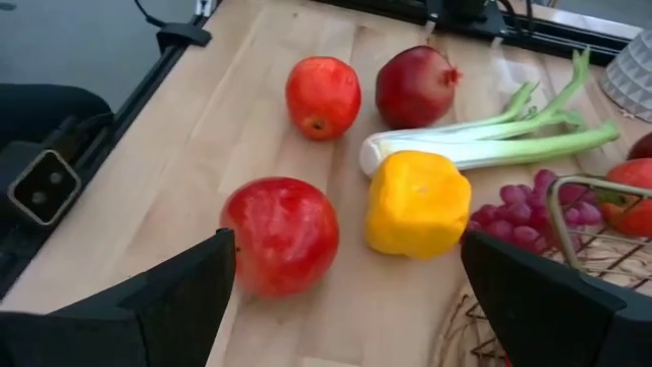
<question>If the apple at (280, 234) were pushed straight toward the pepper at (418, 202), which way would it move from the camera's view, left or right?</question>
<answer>right</answer>
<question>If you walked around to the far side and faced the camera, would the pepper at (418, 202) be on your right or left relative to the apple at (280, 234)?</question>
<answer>left</answer>
